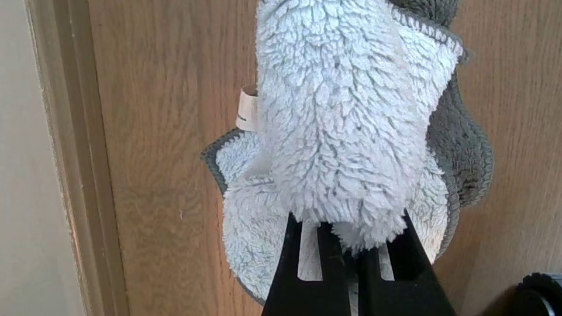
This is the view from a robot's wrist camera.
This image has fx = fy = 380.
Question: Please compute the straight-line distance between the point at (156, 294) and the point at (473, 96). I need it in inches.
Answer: Roughly 18.4 inches.

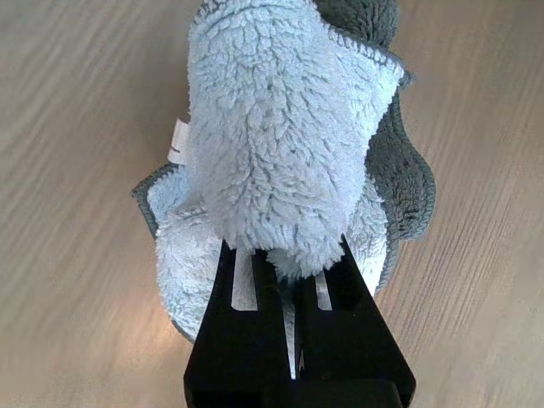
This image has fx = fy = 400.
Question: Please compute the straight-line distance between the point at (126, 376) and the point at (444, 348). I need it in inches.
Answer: Roughly 8.8 inches.

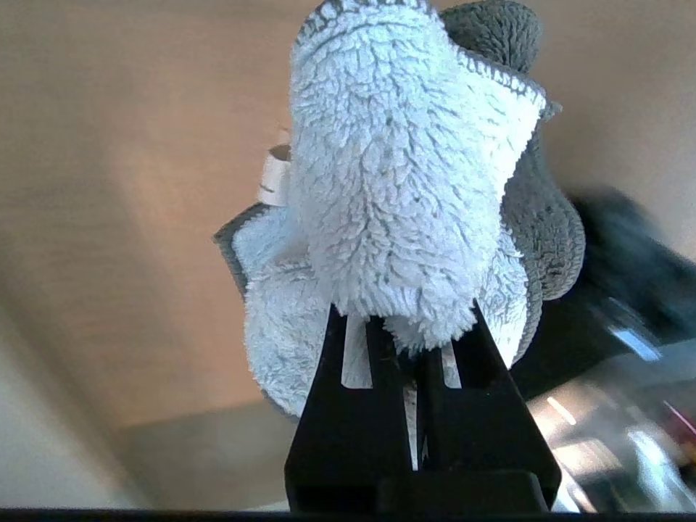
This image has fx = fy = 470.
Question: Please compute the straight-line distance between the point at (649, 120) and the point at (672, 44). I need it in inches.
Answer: Roughly 2.8 inches.

